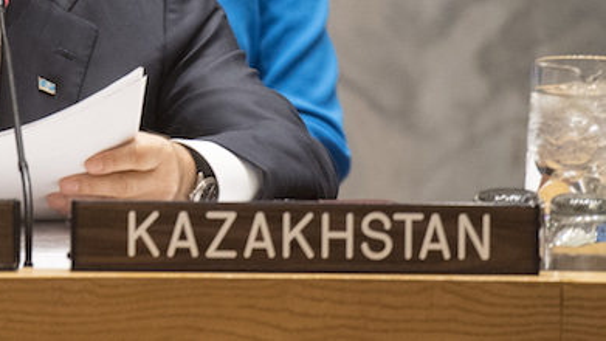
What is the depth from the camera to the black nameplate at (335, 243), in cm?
775.6
